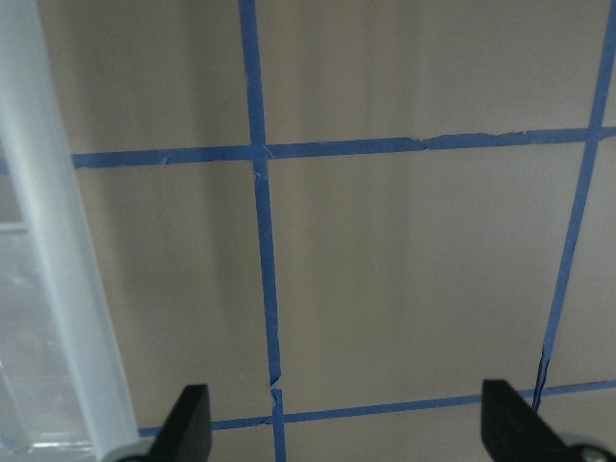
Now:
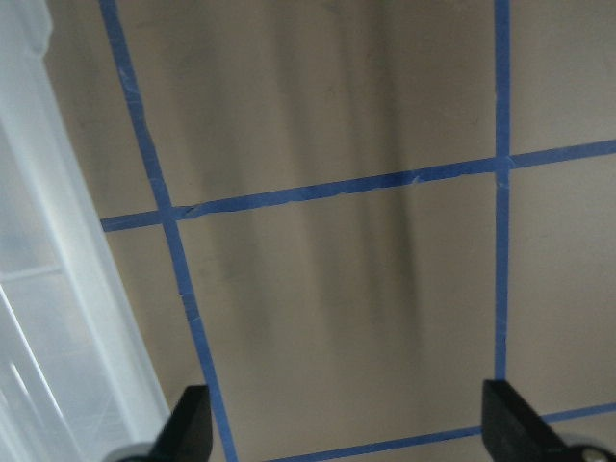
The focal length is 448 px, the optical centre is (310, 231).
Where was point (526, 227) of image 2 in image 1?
[289, 220]
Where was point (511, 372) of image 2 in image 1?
[287, 364]
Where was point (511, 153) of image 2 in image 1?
[267, 142]
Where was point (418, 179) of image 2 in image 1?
[167, 159]
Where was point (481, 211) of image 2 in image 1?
[241, 199]
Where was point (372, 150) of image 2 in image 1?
[114, 124]
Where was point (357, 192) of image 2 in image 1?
[102, 168]
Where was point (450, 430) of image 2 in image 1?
[229, 418]
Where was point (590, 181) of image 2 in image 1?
[353, 179]
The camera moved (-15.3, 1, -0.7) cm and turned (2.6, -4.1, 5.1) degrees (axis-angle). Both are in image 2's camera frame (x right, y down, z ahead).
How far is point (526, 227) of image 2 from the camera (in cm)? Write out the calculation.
In image 1: (289, 220)
Lens distortion: small
Without the rotation = (289, 220) rotated by (-2.6, 4.1, -5.1) degrees = (321, 241)
Disparity in x = 321 - 526 = -205 px
Pixels from centre = 321 - 310 = 11 px
Depth = (focal length * move right - pixels from centre * move ahead) / disparity = (448 * (-15.3) - 11 * (-0.7)) / (-205) = (-6854.4 - (-7.7)) / (-205) = -6846.7 / (-205) = 33.4 cm
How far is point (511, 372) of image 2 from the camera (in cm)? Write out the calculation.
In image 1: (287, 364)
Lens distortion: small
Without the rotation = (287, 364) rotated by (-2.6, 4.1, -5.1) degrees = (332, 387)
Disparity in x = 332 - 511 = -179 px
Pixels from centre = 332 - 310 = 22 px
Depth = (focal length * move right - pixels from centre * move ahead) / disparity = (448 * (-15.3) - 22 * (-0.7)) / (-179) = (-6854.4 - (-15.4)) / (-179) = -6839 / (-179) = 38.2 cm
